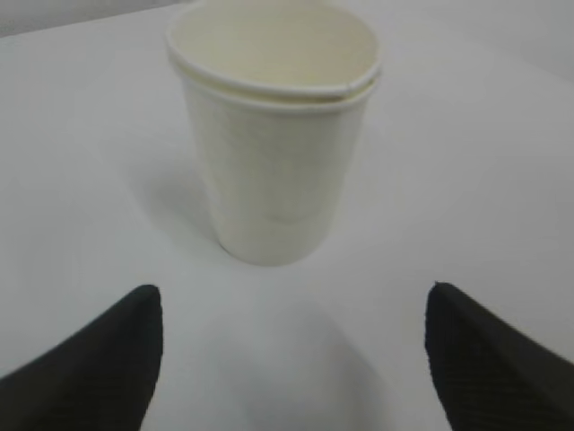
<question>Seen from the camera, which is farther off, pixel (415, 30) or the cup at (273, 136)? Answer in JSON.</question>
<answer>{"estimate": "pixel (415, 30)"}</answer>
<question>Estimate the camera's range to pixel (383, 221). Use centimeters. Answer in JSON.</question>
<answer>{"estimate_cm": 20.5}</answer>
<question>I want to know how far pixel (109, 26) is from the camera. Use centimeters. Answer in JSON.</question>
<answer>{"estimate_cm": 34.5}</answer>
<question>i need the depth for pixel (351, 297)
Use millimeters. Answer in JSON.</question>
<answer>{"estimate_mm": 173}</answer>
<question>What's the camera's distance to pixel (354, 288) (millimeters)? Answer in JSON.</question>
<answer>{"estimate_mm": 176}</answer>
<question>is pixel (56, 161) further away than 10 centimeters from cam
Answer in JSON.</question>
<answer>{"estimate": true}</answer>
